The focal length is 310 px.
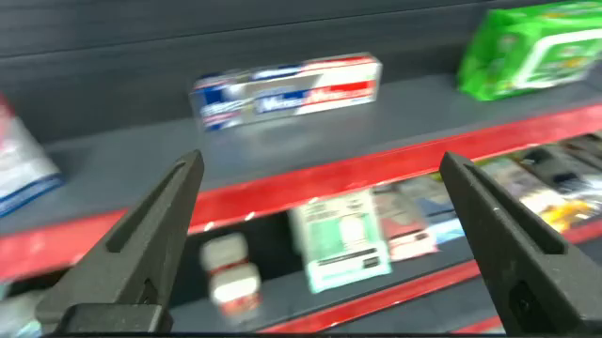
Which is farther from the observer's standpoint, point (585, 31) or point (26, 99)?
point (26, 99)

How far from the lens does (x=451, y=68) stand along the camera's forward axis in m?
0.522

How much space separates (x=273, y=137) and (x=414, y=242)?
19.34 inches

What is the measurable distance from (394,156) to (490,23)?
22.5 cm

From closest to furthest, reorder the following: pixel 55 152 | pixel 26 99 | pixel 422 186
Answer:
pixel 55 152, pixel 26 99, pixel 422 186

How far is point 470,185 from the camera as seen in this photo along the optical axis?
0.355 ft

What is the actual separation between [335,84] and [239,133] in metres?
0.138

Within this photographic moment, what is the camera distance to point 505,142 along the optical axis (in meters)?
0.393

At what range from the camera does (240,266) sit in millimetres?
627

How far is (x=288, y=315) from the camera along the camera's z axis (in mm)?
621

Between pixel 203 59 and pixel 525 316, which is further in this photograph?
pixel 203 59

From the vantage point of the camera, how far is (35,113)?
1.489 ft

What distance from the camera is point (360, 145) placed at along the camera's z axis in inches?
14.11

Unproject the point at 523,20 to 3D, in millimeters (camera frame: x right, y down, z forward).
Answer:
(264, -183, 369)

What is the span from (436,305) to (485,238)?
109.5cm

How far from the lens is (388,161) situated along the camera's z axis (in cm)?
35.6

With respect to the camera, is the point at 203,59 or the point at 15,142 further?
the point at 203,59

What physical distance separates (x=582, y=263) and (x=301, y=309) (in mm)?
611

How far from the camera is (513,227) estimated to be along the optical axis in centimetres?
8.9

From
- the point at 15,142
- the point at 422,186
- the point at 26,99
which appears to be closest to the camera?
the point at 15,142

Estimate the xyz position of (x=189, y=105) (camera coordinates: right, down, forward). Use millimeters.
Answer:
(-162, -99, 450)

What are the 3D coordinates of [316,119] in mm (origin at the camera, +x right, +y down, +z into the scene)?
(20, -71, 407)

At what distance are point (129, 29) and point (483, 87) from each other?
1.740ft
